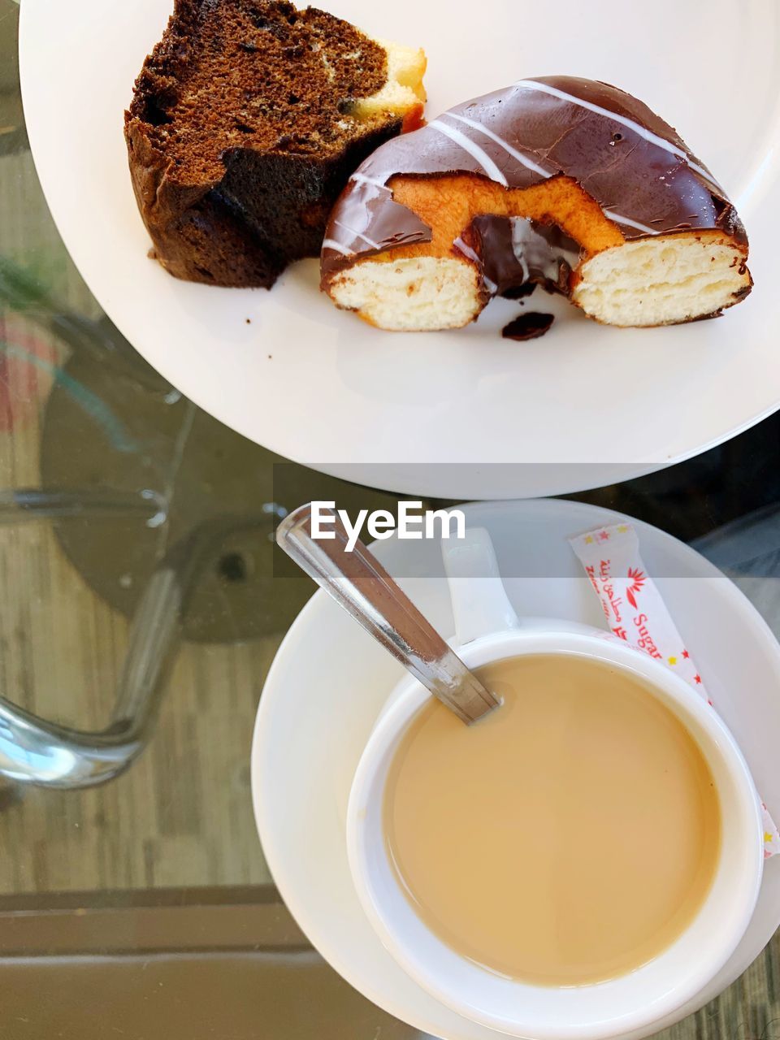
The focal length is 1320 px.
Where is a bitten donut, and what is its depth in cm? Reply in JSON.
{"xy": [537, 214], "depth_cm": 28.9}
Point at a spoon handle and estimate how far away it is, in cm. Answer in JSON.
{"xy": [385, 612], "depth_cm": 26.1}
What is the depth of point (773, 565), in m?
0.333
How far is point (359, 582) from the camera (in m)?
0.257
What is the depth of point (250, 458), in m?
0.337
